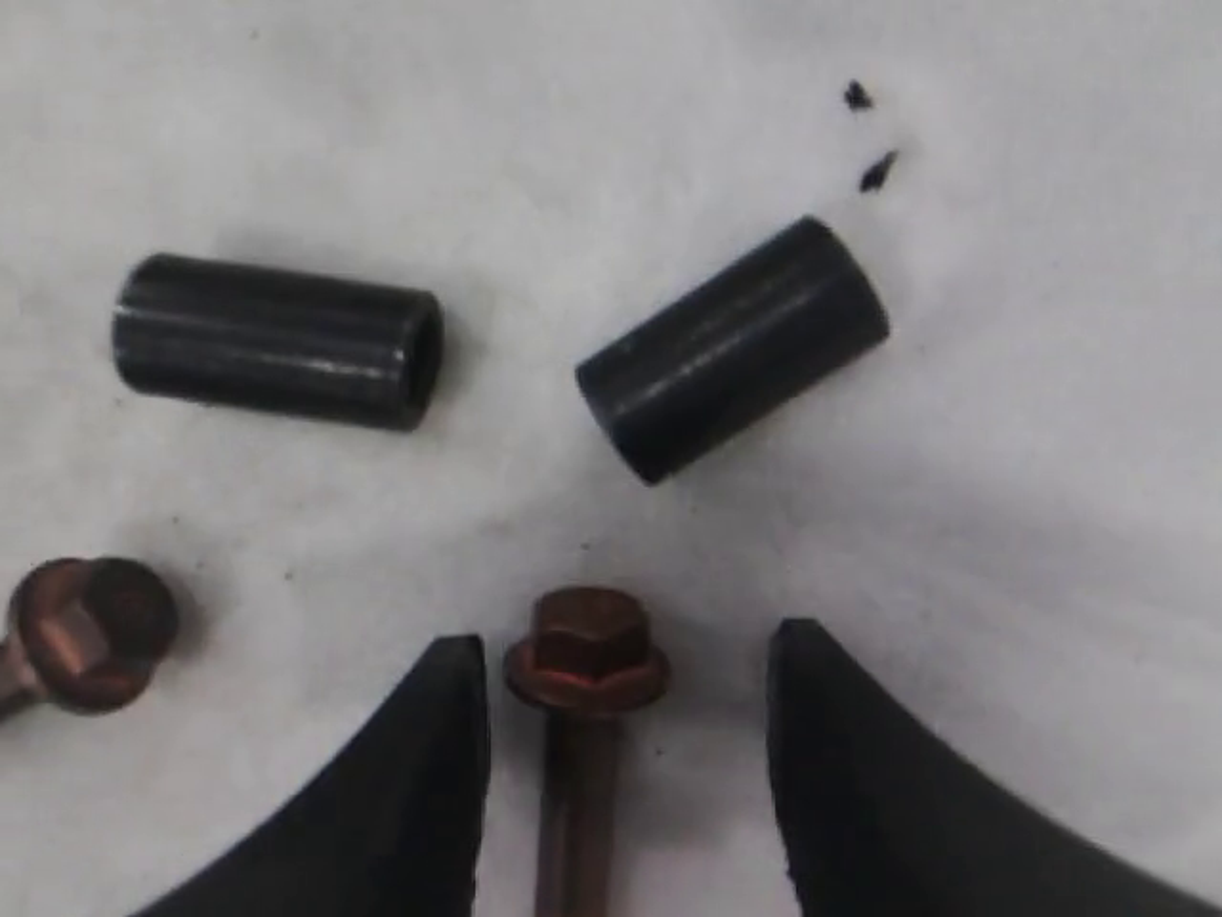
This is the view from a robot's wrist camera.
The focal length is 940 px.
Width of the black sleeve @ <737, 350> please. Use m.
0.017 meters.
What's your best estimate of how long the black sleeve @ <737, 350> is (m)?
0.035 meters.
